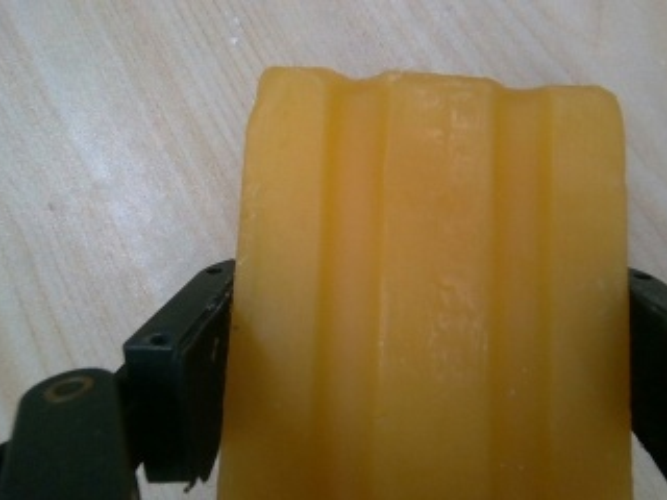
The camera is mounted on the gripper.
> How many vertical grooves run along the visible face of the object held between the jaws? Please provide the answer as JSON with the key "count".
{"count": 2}
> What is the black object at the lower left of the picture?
Part of the gripper
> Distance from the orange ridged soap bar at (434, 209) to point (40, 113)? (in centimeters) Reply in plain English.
Approximately 10.4 cm.
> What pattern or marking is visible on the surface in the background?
The surface displays a light wood-grain pattern with fine streaks.
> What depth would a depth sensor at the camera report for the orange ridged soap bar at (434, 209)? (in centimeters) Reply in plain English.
It's 6.8 cm away.
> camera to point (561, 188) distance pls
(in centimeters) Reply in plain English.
Estimated at 7.9 cm.
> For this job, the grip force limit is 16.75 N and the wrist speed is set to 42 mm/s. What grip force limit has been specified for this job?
16.75 N
